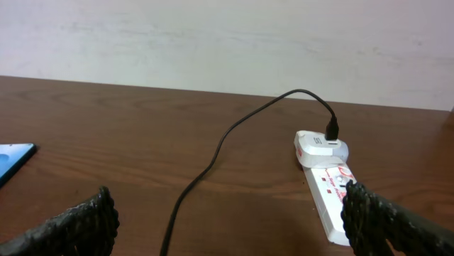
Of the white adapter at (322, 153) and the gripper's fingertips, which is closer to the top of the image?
the white adapter at (322, 153)

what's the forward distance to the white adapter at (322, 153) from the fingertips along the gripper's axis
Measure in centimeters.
20.5 cm

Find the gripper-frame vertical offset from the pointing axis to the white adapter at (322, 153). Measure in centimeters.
down by 9.6 cm

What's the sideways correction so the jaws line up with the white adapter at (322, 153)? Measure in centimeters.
right by 13.5 cm

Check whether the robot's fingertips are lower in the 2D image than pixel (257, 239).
no

